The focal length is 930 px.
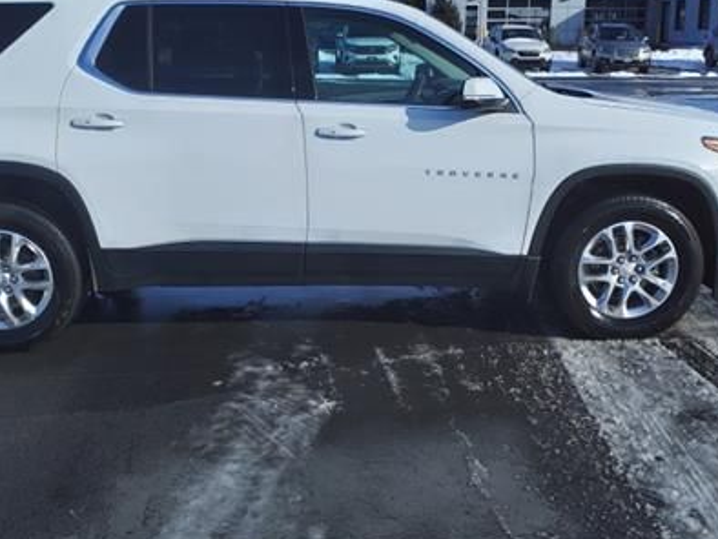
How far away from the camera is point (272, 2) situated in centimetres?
490

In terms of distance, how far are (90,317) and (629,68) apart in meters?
30.2

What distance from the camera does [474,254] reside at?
4982 mm

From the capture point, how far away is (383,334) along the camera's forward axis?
5442 millimetres

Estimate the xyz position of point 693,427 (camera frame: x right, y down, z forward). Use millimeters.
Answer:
(1479, 696, 4192)

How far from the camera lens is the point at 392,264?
4.98 meters

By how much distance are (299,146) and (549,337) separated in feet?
5.95

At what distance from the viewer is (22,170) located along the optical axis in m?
4.77

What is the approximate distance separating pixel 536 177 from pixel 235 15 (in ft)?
5.91

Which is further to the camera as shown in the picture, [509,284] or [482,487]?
[509,284]

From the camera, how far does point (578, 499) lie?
141 inches

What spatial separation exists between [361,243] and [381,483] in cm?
158

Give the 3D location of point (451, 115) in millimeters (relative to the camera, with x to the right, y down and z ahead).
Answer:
(475, -797, 4811)

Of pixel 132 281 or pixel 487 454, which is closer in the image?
pixel 487 454

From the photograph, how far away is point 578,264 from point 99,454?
2681mm

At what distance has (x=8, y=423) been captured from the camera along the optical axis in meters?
4.27

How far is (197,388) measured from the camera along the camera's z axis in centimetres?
465

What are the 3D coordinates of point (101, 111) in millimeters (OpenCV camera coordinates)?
(-1320, -807, 4718)

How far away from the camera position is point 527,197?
193 inches

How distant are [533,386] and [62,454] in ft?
7.35

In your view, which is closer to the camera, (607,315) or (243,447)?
(243,447)
